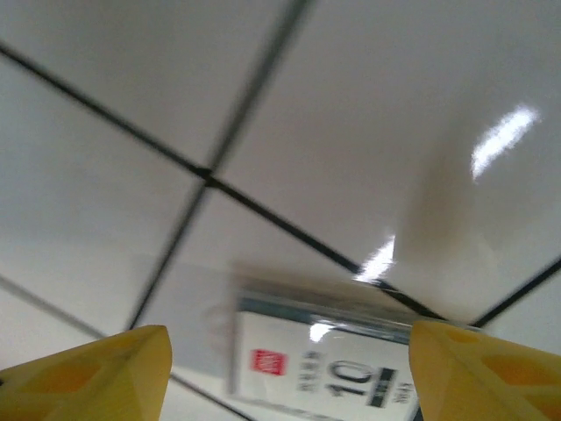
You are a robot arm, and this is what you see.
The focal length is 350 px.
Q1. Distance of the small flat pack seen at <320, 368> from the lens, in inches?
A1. 4.8in.

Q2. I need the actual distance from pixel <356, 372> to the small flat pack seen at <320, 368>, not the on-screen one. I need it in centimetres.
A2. 1.3cm.

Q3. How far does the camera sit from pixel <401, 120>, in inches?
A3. 3.5in.

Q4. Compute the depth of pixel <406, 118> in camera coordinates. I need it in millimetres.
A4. 90mm.

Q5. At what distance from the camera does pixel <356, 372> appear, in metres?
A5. 0.120m.

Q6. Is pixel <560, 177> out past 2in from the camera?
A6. Yes.

